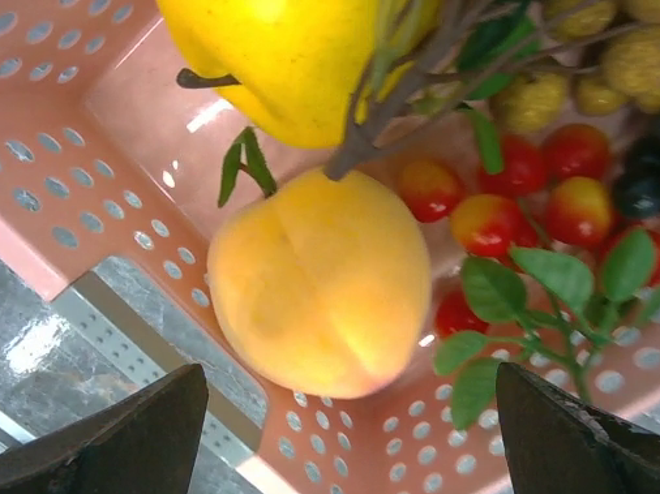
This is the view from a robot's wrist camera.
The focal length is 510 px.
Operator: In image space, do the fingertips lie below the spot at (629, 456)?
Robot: no
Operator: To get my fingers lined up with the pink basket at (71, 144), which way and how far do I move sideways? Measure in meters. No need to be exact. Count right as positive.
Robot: -0.10
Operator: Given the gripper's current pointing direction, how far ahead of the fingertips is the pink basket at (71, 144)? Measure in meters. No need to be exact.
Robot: 0.08
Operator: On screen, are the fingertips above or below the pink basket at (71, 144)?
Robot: below
